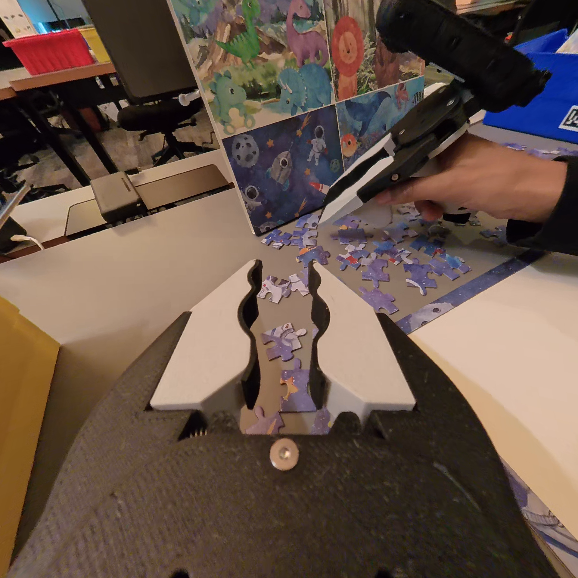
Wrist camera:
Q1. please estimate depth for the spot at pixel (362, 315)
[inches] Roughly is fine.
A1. around 4 inches

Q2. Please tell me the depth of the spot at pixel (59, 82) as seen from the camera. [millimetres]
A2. around 1102 millimetres

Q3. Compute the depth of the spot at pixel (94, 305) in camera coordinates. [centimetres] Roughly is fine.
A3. around 26 centimetres

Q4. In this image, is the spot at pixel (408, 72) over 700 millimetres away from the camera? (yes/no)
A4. no

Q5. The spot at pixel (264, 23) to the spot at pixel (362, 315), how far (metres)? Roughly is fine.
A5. around 0.30 metres

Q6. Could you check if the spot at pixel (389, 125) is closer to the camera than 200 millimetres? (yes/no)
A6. no

